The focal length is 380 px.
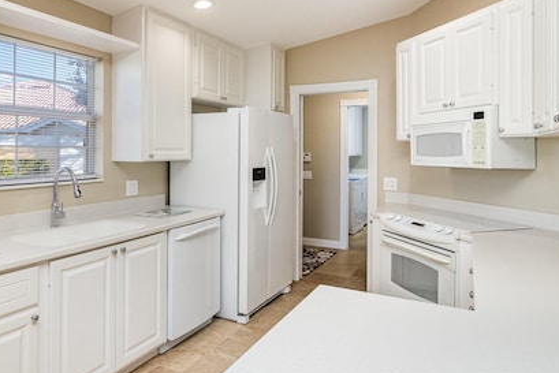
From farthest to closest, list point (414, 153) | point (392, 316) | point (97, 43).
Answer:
point (414, 153) > point (97, 43) > point (392, 316)

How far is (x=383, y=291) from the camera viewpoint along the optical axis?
2965mm

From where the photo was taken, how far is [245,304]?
322 centimetres

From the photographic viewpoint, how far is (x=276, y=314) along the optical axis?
3.41 meters

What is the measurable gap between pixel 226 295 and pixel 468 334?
244 centimetres

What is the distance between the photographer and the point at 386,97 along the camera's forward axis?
383cm

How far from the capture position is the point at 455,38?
2622 mm

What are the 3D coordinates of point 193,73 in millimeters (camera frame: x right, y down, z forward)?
(-735, -967, 3138)

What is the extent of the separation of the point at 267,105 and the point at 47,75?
2056mm

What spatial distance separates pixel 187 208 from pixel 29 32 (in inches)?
68.1

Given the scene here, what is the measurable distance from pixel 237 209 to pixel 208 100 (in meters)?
1.03

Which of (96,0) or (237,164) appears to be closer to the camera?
(96,0)

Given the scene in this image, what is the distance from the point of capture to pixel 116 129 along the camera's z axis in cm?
276

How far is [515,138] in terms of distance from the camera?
2.46 metres

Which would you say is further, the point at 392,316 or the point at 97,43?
the point at 97,43

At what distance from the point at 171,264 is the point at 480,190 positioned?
2.27 metres

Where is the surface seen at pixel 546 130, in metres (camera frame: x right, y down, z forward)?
(1.28, -0.28, 1.95)

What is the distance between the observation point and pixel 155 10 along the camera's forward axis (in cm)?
271

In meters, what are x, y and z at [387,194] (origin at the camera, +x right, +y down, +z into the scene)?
(1.04, 0.06, 3.87)

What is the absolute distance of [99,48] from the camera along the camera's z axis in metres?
2.59

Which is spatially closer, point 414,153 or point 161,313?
point 161,313

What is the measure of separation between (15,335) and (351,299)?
1.51 m

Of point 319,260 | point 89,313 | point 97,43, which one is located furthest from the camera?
point 319,260
